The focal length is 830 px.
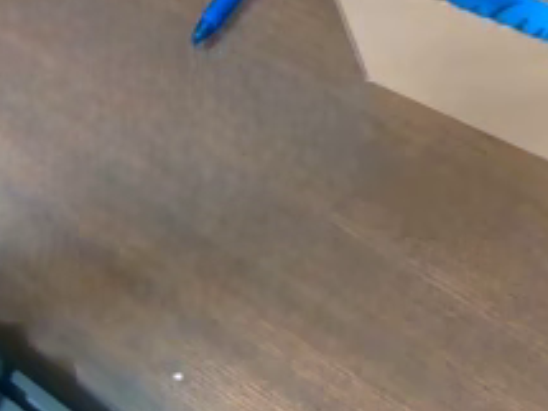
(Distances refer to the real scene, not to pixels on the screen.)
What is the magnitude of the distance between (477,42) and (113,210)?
235mm

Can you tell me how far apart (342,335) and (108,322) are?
0.130 meters

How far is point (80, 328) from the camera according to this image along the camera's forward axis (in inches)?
18.75

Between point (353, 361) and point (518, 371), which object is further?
point (353, 361)

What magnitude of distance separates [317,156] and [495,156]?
101 mm

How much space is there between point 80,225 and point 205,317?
0.332ft

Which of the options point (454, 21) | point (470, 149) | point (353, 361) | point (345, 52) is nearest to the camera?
point (454, 21)

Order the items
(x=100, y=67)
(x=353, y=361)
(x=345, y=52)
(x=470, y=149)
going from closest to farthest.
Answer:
(x=353, y=361) → (x=470, y=149) → (x=345, y=52) → (x=100, y=67)

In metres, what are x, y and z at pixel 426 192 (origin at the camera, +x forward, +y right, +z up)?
(0.445, 0.083, 0.007)

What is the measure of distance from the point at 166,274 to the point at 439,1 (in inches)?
8.21

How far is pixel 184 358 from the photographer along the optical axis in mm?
446

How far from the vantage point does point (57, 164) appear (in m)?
0.535

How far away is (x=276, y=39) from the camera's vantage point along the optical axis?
0.529 meters

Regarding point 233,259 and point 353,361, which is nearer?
point 353,361

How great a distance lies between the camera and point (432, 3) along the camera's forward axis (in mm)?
379

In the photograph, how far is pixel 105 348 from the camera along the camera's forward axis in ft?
1.525

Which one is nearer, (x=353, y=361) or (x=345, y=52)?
(x=353, y=361)

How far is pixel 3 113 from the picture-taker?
568mm

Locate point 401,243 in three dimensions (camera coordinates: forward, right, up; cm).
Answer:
(43.6, 6.8, -2.0)

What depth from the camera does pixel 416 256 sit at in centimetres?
42.9

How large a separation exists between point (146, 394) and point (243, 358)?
0.173ft

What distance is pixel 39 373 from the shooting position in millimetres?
471

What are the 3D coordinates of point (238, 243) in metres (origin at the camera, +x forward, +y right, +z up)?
(0.469, -0.017, -0.021)
